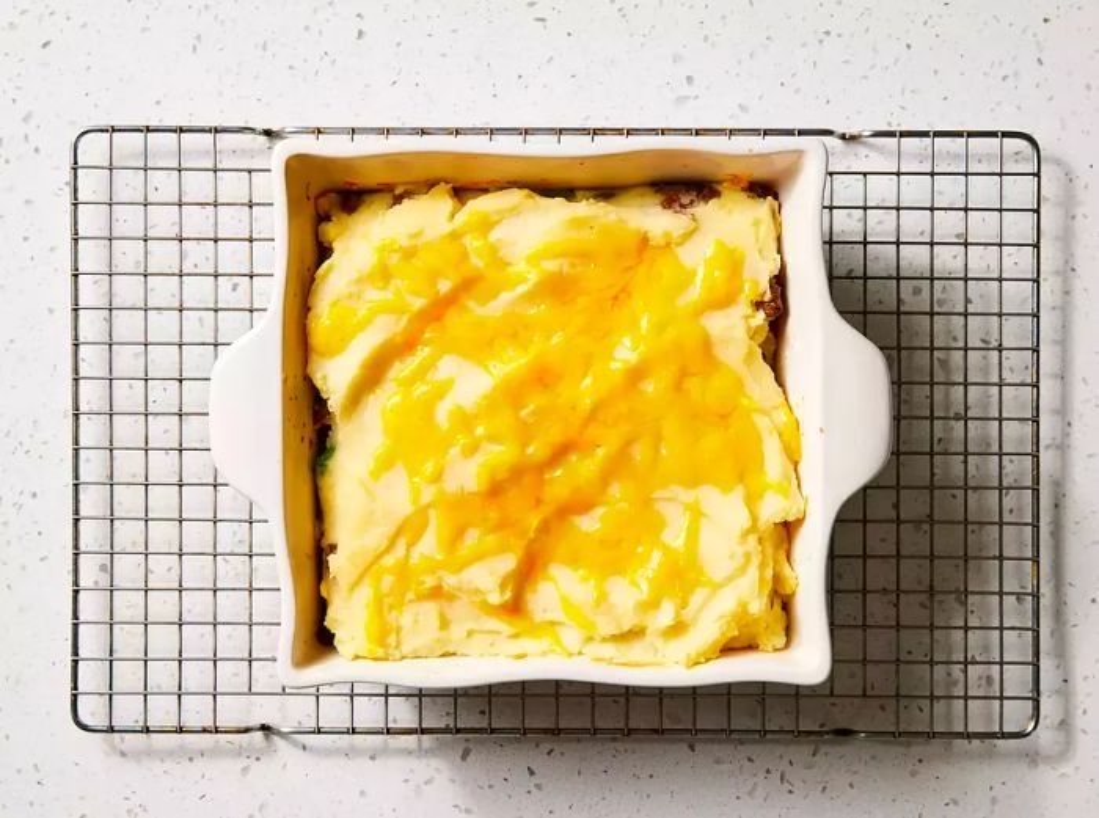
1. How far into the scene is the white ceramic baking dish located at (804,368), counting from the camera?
0.732 metres.
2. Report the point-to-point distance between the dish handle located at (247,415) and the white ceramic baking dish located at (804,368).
0.228 metres.
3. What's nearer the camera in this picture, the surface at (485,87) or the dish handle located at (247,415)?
The dish handle located at (247,415).
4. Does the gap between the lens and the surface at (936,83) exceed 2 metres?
No.
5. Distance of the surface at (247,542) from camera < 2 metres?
Yes.
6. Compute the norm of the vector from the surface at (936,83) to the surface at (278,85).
0.303 metres.
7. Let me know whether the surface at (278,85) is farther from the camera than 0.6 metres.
Yes.
